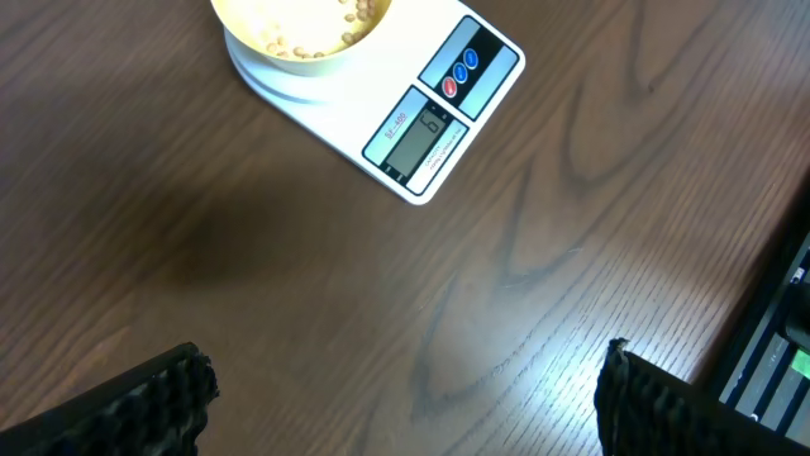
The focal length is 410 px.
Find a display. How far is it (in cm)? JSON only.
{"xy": [428, 126], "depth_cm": 31.2}
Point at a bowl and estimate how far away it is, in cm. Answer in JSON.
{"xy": [308, 33], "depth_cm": 29.0}
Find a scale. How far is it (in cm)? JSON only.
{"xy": [398, 108], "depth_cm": 31.0}
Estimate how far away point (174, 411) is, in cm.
8.5
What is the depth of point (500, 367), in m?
0.31
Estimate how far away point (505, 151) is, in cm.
33.1
